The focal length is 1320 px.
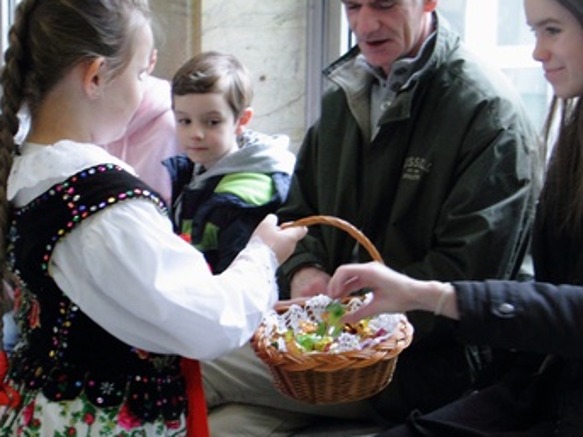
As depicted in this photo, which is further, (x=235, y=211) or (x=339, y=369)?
(x=235, y=211)

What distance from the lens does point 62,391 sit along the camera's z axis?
6.62 feet

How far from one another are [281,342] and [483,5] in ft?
4.59

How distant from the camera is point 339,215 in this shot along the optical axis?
2833mm

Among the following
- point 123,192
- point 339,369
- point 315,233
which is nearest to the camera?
point 123,192

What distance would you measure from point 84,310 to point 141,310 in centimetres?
11

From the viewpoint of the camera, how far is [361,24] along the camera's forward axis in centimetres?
279

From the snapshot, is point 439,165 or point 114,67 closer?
point 114,67

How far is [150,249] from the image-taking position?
6.25 feet

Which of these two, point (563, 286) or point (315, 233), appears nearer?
point (563, 286)

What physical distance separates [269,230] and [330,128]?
2.65ft

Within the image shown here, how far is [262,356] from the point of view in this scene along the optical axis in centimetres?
241

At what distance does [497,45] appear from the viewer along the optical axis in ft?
11.2

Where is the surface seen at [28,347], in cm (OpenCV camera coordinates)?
(-43, 21, 210)

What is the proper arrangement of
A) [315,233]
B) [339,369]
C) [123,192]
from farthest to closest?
1. [315,233]
2. [339,369]
3. [123,192]

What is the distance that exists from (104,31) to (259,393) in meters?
1.06

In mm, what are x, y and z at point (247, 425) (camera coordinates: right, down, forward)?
(-93, 435, 2750)

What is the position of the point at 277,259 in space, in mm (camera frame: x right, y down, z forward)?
(-22, 66, 2126)

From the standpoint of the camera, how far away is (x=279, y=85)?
3937mm

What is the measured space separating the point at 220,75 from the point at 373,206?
589 mm

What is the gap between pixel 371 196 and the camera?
2787 mm

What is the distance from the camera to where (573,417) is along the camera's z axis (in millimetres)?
2224

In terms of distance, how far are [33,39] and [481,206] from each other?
1003 millimetres
